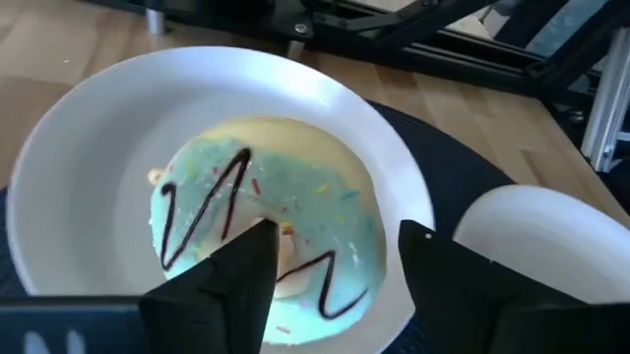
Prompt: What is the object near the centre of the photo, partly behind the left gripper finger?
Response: A frosted donut

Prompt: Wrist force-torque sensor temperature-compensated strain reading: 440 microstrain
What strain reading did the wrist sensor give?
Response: 440 microstrain

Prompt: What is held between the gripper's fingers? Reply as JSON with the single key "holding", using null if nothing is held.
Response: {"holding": null}

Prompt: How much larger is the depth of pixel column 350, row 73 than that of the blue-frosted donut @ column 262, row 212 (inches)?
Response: 6.8in

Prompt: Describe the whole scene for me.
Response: A donut with pale blue frosting, dark drizzle and colourful sprinkles sits on a white plate, with two black gripper fingers open in front of it. Another rounded white dish is at the right, and both rest on a dark surface. Behind them are a light wooden surface and a black frame with metal parts.

